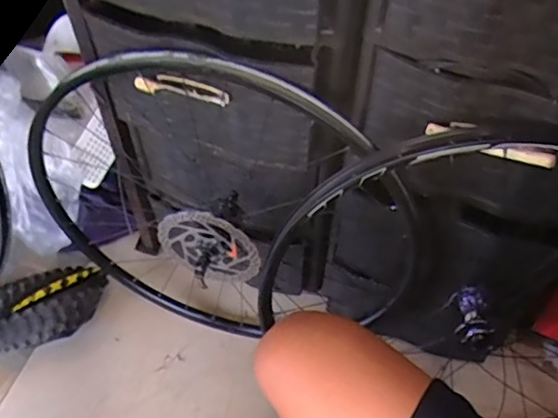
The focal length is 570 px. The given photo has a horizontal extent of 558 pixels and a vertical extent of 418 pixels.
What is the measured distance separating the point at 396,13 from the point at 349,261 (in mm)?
427

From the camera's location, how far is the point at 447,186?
0.734 metres

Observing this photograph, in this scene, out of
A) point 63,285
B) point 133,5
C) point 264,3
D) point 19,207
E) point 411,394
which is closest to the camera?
point 411,394

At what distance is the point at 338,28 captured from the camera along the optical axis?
0.630 m

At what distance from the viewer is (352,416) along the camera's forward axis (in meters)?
0.459

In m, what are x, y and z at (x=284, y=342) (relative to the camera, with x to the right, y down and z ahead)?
(0.005, 0.118, 0.507)

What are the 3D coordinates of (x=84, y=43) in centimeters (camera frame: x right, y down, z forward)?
(-26.4, -22.4, 77.2)

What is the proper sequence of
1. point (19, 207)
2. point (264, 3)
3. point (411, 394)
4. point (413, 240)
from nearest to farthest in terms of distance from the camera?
point (411, 394)
point (264, 3)
point (413, 240)
point (19, 207)

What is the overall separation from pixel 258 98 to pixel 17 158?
0.487m

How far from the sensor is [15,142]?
0.936 meters

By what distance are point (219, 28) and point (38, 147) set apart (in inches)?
14.07

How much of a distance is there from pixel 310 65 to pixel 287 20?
58 mm

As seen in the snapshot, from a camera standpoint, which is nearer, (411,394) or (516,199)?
(411,394)

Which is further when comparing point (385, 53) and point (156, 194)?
point (156, 194)

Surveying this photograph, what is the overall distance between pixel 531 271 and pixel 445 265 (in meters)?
0.111

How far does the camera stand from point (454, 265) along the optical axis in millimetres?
788

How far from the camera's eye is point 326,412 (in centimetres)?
46.8

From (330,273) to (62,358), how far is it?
1.678 ft

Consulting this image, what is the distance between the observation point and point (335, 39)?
634 mm

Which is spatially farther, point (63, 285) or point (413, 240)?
point (63, 285)

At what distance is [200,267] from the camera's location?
2.659 feet

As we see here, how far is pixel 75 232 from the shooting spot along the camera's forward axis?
991 mm

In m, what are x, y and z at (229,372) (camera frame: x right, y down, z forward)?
(-0.089, 0.294, 1.023)
